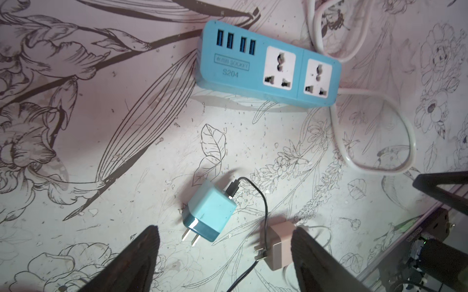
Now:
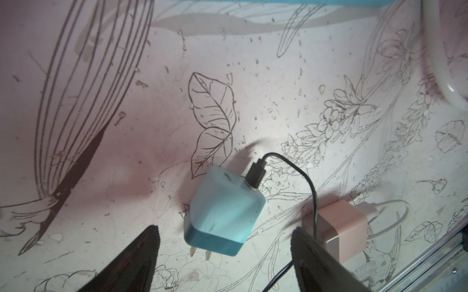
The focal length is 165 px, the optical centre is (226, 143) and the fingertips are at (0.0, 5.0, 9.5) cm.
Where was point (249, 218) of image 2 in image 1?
[225, 215]
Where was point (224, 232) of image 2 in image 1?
[209, 222]
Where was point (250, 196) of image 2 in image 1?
[228, 201]
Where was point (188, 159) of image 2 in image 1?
[192, 173]
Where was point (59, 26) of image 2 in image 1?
[144, 90]
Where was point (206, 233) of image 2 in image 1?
[198, 219]
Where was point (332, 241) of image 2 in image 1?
[277, 245]
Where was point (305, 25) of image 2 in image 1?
[268, 110]
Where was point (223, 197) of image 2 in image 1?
[212, 197]
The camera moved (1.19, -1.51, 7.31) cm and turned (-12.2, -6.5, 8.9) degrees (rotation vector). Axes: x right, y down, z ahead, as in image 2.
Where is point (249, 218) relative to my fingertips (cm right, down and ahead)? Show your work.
Match in image 1: (225, 215)
Lens distortion: small
Corrected for the turn = (225, 215) rotated by (12.2, 6.5, -8.9) degrees = (251, 175)
Disparity in y = 175 − 218 = -43 px
Pixels from centre = 175 − 143 = 32 px
Depth = (focal length × move down − pixels from centre × move ahead) / disparity = (165 × (-1.51) − 32 × 7.31) / (-43) = (-249.15 − 233.92) / (-43) = -483.07 / (-43) = 11.2 cm
Right of the camera ≈ 1.6 cm
Down from the camera ≈ 4.8 cm
From the fingertips = (right, down, depth) − fingertips = (1.6, 4.8, 11.2) − (0.0, 5.0, 9.5) = (1.6, -0.2, 1.7) cm
Is that point where the fingertips would close? no
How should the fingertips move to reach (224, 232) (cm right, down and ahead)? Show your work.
Match in image 1: (209, 222)
Lens distortion: small
Corrected for the turn = (209, 222) rotated by (12.2, 6.5, -8.9) degrees = (237, 182)
Disparity in y = 182 − 232 = -50 px
Pixels from centre = 182 − 143 = 39 px
Depth = (focal length × move down − pixels from centre × move ahead) / disparity = (165 × (-1.51) − 39 × 7.31) / (-50) = (-249.15 − 285.09) / (-50) = -534.24 / (-50) = 10.7 cm
Right of the camera ≈ -0.1 cm
Down from the camera ≈ 5.4 cm
From the fingertips = (right, down, depth) − fingertips = (-0.1, 5.4, 10.7) − (0.0, 5.0, 9.5) = (-0.1, 0.4, 1.2) cm
Is that point where the fingertips would close? maybe
